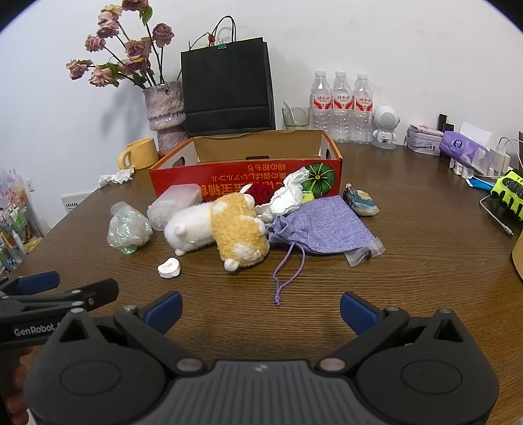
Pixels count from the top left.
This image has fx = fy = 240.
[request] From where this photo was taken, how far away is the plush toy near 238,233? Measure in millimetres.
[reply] That's 256 millimeters.
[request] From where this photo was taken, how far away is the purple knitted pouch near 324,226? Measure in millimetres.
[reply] That's 311 millimeters.
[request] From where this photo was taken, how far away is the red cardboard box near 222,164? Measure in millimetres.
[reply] That's 373 millimeters.
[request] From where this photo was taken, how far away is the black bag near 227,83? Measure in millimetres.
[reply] That's 574 millimeters.
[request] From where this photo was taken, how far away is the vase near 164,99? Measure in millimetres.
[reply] That's 608 millimeters.
